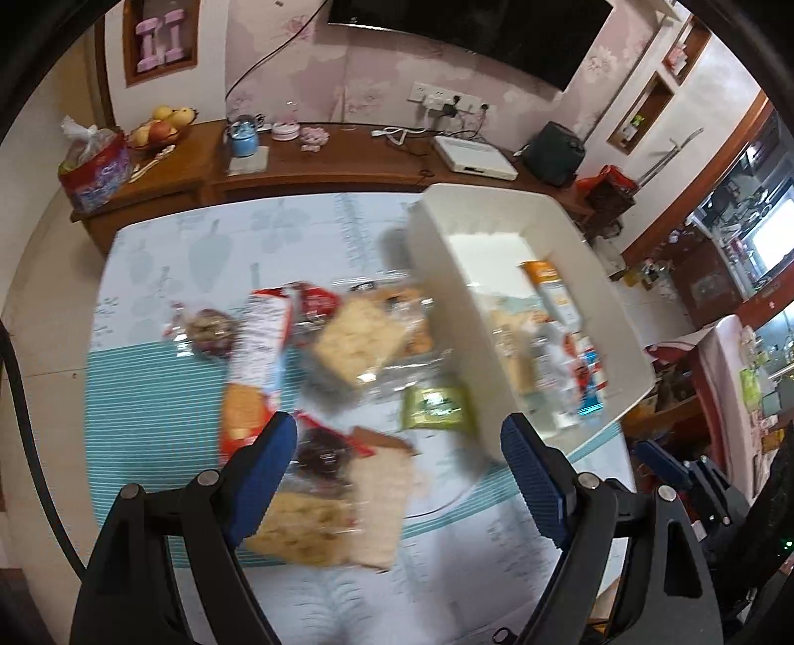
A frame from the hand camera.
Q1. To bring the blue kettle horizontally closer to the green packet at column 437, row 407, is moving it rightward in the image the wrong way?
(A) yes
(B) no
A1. (B)

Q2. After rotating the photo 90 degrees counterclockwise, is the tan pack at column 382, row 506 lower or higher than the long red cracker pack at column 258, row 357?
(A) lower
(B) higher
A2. (B)

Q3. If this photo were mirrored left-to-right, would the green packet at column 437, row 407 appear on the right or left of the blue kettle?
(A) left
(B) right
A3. (A)

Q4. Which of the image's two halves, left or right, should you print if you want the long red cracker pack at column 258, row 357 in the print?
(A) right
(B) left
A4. (B)

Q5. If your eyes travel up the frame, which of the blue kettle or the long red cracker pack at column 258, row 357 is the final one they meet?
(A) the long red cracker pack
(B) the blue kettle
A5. (B)

